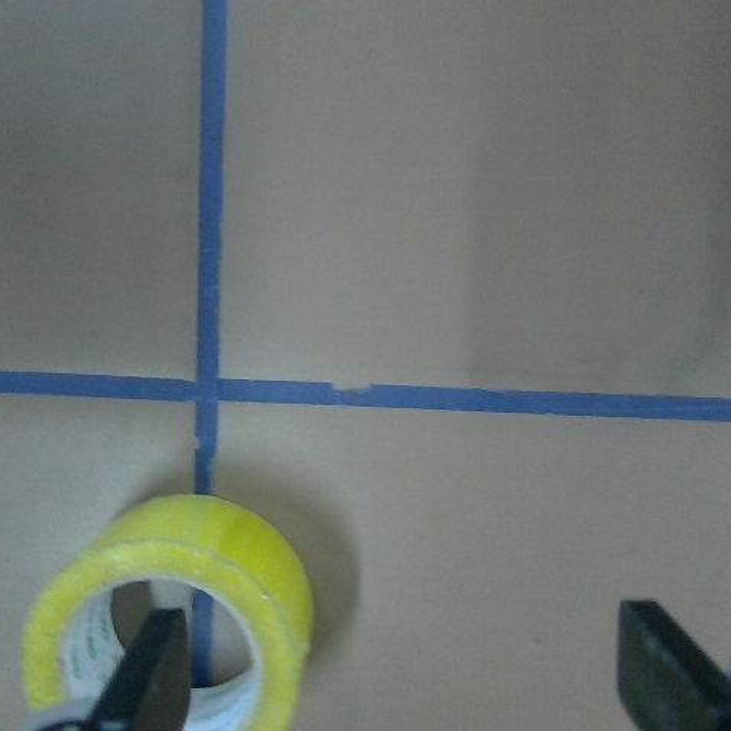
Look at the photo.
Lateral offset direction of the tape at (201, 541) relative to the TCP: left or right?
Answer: left
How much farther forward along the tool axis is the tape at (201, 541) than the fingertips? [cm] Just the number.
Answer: 11.2
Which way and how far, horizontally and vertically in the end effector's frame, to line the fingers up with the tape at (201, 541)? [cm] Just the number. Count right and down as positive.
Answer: (-6.9, 2.1)
